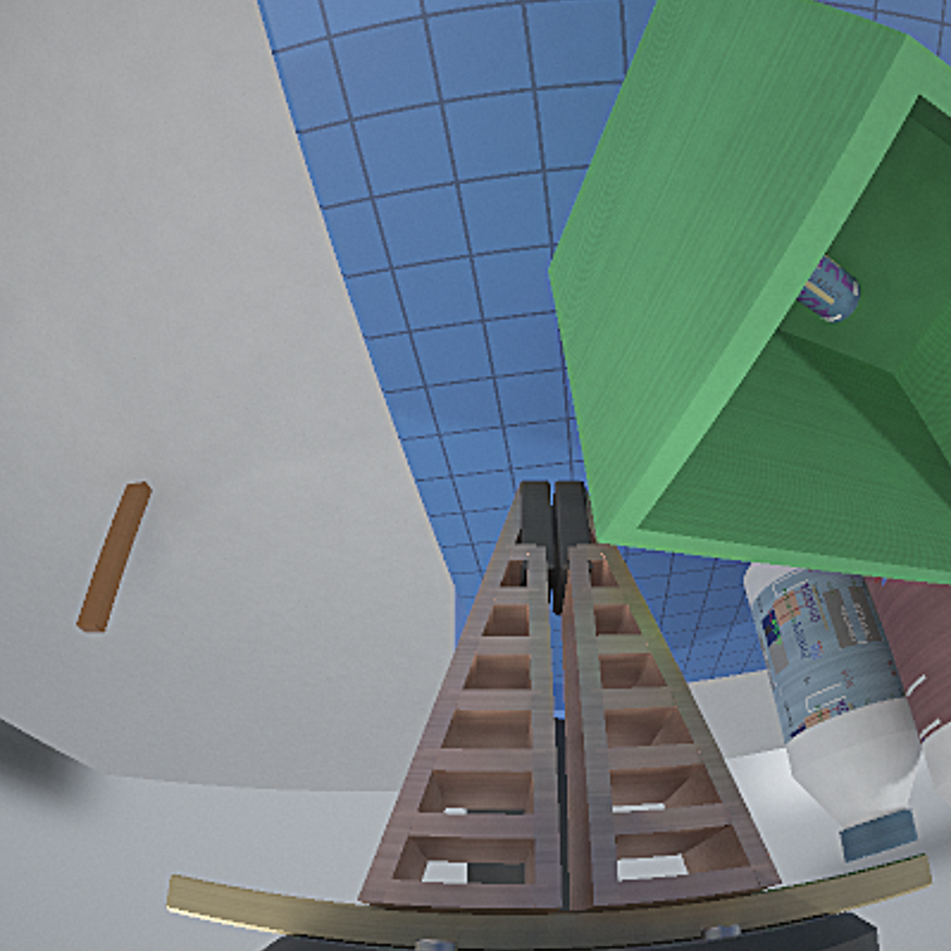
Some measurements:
Input: What depth would a depth sensor at the camera report for the bottle located at 837,701?
A) 19.7 cm
B) 9.1 cm
Output: A
Input: Estimate how far the bottle located at 837,701 sits to the left or right of the gripper tips.
A) right by 11.3 cm
B) left by 11.3 cm
Output: A
Input: Please estimate how far the bin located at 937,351 lies ahead of the gripper tips along its pointing axis.
A) 5.1 cm
B) 23.8 cm
C) 2.4 cm
D) 11.0 cm
Output: A
Input: Which direction and how far sideways to align the fingertips with the bin?
A) left by 12.1 cm
B) right by 12.1 cm
Output: B
Input: What's the forward offset of the spot at 720,601 from the fingertips along the tool axis?
A) 10.1 cm
B) 6.7 cm
C) 4.5 cm
Output: B
Input: Left or right: which way must the jaws travel to line up with the spot at 720,601?
A) right
B) left
Output: A
